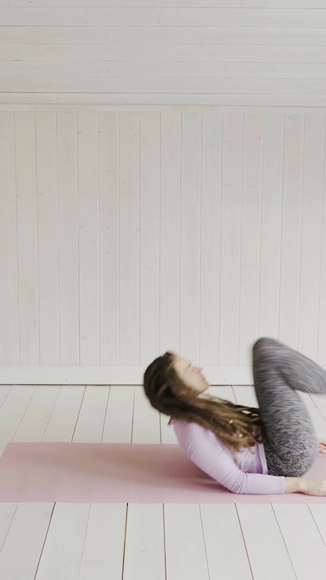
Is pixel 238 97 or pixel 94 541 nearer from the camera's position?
pixel 94 541

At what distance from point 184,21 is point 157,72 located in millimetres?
647

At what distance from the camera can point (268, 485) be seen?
8.43ft

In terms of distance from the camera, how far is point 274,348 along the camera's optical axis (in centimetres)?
268

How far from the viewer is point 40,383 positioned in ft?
13.6

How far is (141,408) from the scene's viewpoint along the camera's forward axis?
373 cm

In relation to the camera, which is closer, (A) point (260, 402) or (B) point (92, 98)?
(A) point (260, 402)

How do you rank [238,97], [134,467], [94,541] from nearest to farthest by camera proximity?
[94,541], [134,467], [238,97]

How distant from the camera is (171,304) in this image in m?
4.13

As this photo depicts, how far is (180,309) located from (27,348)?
3.17ft

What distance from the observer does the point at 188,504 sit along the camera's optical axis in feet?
8.29

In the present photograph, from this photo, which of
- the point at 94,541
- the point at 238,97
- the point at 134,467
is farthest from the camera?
the point at 238,97

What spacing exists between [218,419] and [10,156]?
2.21 metres

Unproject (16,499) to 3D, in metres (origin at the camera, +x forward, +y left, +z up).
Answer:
(2.56, 0.55, -0.79)

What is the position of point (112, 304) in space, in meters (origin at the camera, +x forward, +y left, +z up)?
(4.13, 0.31, -0.09)

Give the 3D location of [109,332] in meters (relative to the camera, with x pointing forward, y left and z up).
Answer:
(4.16, 0.32, -0.26)

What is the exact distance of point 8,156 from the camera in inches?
157

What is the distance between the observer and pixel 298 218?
13.4 ft

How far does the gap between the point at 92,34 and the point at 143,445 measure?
1.83 m

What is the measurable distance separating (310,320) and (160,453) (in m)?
1.56

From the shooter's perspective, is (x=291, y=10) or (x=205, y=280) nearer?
(x=291, y=10)

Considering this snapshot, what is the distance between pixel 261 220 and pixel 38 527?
7.71 ft

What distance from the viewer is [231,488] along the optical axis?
2588 millimetres
